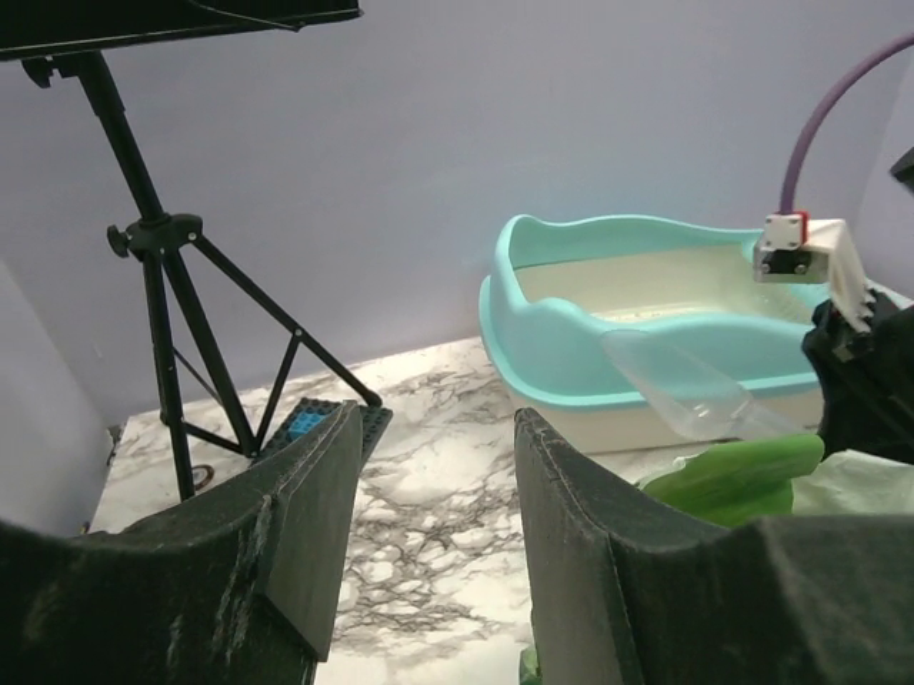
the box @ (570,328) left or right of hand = right
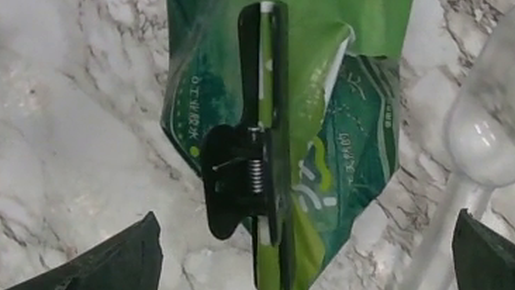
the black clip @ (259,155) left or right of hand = left
